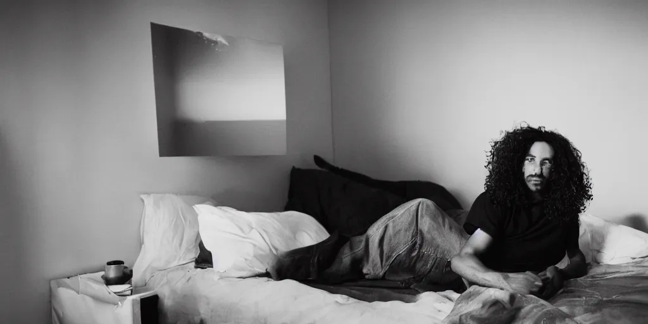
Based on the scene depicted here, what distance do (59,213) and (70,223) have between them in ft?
0.21

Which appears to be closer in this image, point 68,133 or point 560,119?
point 68,133

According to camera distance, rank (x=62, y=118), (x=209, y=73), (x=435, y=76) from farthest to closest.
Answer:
1. (x=435, y=76)
2. (x=209, y=73)
3. (x=62, y=118)

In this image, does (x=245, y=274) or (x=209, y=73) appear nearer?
(x=245, y=274)

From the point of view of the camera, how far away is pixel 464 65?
2.99m

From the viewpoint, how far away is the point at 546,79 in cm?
269

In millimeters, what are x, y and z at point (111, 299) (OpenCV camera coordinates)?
(-804, 521, 1954)

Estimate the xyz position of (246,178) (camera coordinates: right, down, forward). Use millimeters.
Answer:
(-443, 96, 2949)

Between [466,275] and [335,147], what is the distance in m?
2.07

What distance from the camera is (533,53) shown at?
2.72 m

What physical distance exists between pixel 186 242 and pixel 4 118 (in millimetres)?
905

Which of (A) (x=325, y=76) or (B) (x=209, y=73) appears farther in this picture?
(A) (x=325, y=76)

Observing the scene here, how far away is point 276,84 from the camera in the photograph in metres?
2.88

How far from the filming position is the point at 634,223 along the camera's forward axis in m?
2.49

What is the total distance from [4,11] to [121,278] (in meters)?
1.14

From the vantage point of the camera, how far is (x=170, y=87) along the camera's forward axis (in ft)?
8.02

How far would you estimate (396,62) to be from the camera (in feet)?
10.8

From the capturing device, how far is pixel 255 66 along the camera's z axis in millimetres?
2791

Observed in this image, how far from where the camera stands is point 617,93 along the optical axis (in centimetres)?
248

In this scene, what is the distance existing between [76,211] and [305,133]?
5.07 ft

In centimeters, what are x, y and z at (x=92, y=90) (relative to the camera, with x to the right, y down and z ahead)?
(-101, -31, 226)

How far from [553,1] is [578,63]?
348mm

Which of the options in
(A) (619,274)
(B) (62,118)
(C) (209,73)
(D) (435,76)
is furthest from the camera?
(D) (435,76)
